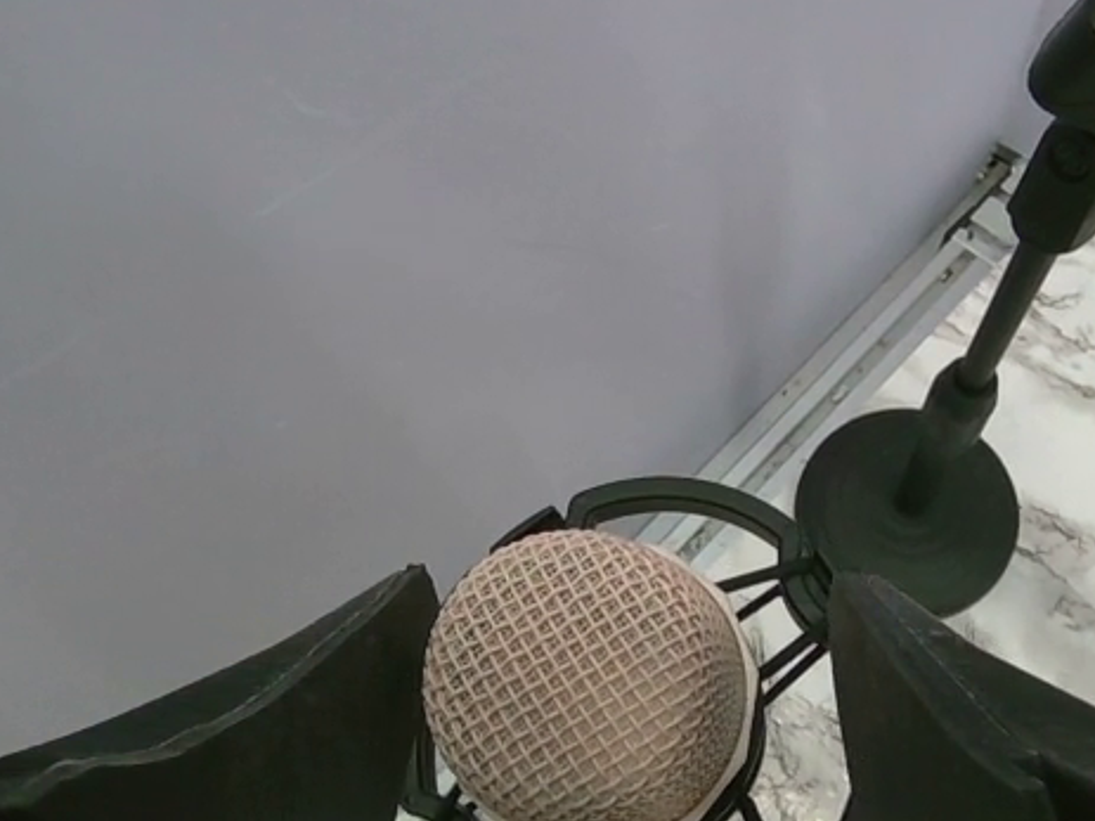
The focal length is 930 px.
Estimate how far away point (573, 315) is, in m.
0.308
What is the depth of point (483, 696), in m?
0.122
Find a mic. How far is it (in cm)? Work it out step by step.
Pixel: (590, 670)
Edge pixels: (426, 654), (751, 736)
Size in pixels = sqrt((751 - 426)**2 + (736 - 654)**2) = 335 px
Actual size ~ 4.7 cm
Distance from the camera = focal length * actual size / size in pixels = 930 * 4.7 / 335 = 13.0 cm
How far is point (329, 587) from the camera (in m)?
0.296
